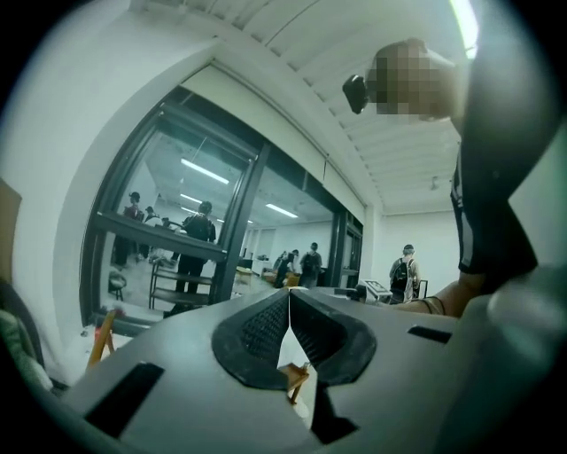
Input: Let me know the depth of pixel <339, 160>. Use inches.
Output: 68.4 in
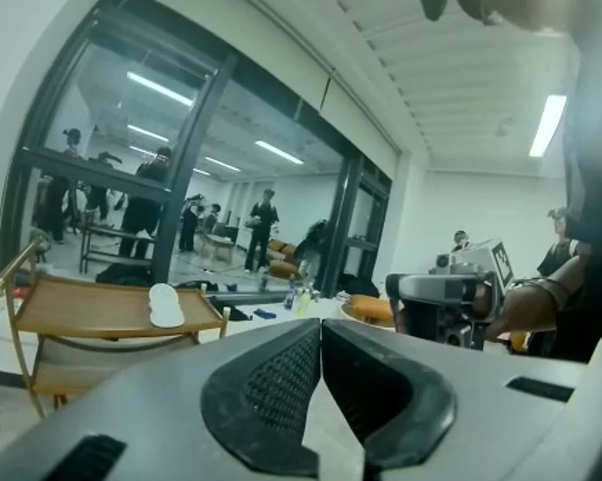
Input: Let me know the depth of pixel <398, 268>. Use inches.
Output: 111.5 in
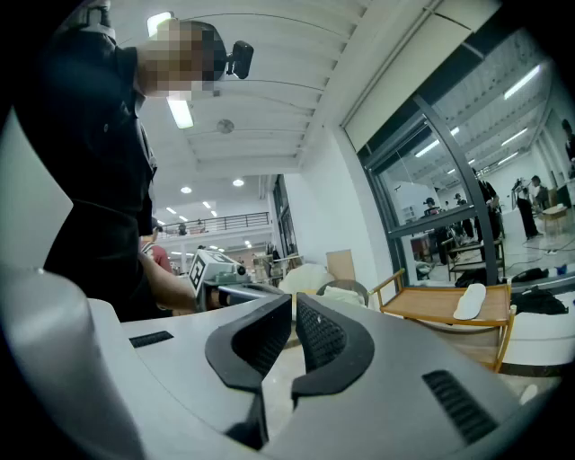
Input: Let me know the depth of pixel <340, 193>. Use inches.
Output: 60.5 in
